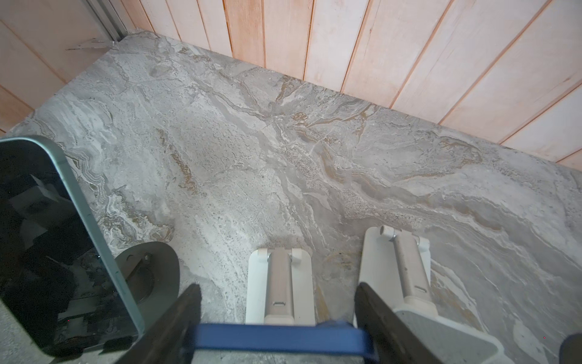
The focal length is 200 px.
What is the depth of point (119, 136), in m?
0.30
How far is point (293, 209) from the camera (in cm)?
24.6
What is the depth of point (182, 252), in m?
0.23
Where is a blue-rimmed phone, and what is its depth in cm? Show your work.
Pixel: (276, 338)
Opposite edges: (195, 332), (371, 341)
Apparent span = sqrt((371 - 195)**2 + (341 - 332)**2) = 176 px
Actual span ~ 6.1 cm
Distance from the camera = focal length * actual span / apparent span = 200 * 6.1 / 176 = 6.9 cm
